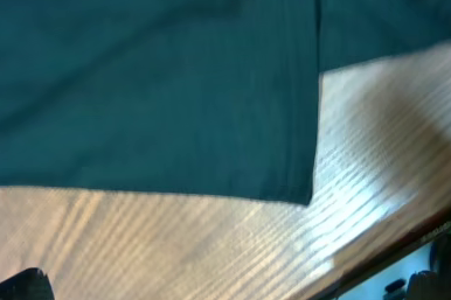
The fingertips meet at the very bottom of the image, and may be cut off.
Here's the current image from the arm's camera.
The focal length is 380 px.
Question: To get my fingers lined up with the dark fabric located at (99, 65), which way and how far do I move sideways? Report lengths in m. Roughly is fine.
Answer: left 0.10 metres

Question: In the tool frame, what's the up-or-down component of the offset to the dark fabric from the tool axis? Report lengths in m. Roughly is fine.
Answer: up 0.01 metres

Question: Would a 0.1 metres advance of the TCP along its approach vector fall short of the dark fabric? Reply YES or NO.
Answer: YES

